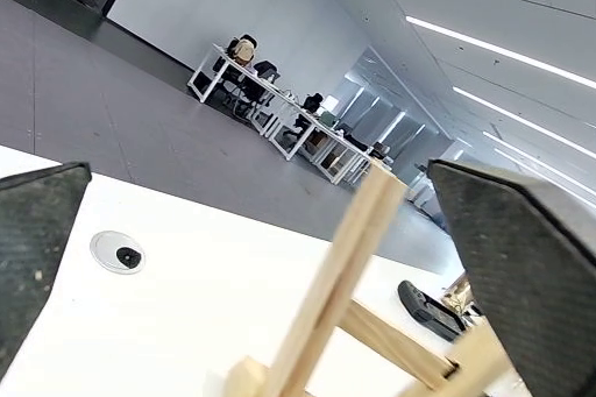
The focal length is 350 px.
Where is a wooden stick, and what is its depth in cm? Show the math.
Position in the image: (362, 324)
Edge pixels: (387, 359), (403, 334)
Apparent size = √((403 - 387)² + (359 - 334)²) = 30 px
True size ≈ 2.3 cm
Depth = focal length · true size / apparent size = 350 · 2.3 / 30 = 26.8 cm
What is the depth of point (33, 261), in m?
0.075
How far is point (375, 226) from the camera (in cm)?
20.6
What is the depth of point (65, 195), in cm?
8.6
